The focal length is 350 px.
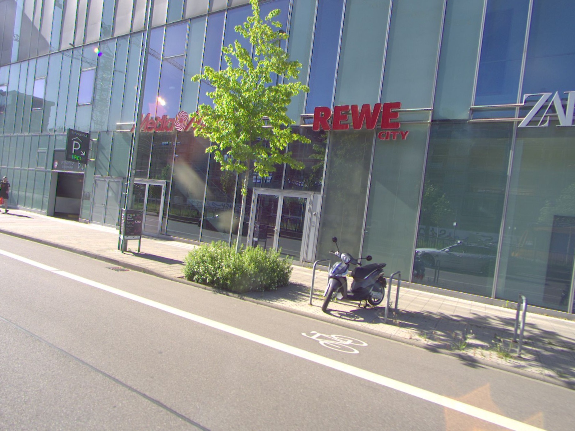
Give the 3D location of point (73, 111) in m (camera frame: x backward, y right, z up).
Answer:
(-18.98, -11.76, 5.47)

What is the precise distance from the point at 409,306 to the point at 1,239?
40.5 feet

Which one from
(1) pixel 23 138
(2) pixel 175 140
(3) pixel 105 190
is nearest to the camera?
(2) pixel 175 140

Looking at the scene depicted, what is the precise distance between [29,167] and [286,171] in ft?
58.7

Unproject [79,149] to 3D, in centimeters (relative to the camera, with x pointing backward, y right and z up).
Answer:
(-1732, -1041, 317)

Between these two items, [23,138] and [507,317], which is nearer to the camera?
[507,317]

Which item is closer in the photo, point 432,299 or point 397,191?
point 432,299

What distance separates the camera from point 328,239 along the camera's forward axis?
11575mm

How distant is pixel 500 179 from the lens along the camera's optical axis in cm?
937

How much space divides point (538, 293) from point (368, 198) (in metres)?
5.07

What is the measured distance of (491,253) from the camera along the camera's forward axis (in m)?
9.35

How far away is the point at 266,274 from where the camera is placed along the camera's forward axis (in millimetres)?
7894

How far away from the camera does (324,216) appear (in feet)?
38.4

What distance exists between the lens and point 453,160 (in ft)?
33.4

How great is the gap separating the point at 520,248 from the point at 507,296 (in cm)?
155

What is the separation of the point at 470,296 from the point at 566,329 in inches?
83.3

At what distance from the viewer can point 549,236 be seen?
32.0 feet

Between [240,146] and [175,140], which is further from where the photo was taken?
[175,140]

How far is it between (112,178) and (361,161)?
40.4 ft

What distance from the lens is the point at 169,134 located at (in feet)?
50.7

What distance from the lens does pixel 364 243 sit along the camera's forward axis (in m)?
10.9

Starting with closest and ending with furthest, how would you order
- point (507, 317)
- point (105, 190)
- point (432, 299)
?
point (507, 317) → point (432, 299) → point (105, 190)

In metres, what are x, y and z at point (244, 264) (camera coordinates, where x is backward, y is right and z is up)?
(-7.93, -0.99, -1.07)
